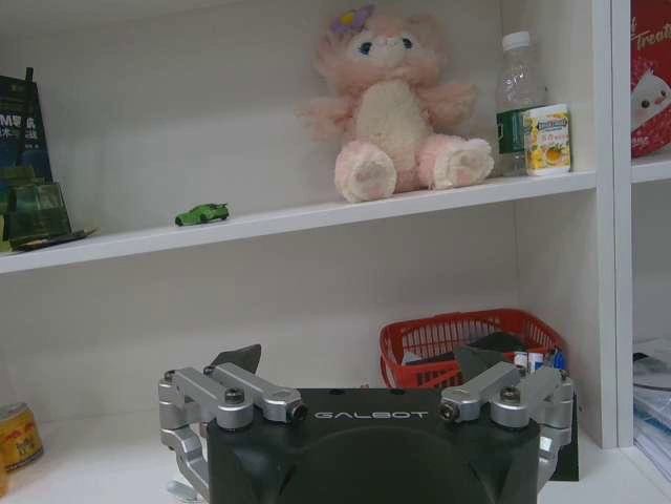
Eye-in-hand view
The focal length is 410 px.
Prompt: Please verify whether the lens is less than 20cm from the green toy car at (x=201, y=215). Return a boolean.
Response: False

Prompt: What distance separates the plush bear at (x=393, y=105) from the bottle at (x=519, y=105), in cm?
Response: Roughly 16.1cm.

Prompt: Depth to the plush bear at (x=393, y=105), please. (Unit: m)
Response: Approximately 0.555m.

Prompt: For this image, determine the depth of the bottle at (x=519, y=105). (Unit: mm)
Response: The depth is 525mm.

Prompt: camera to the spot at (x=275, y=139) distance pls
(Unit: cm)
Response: 68.2cm, roughly.

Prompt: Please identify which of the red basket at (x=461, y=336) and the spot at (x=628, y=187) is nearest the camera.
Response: The spot at (x=628, y=187).

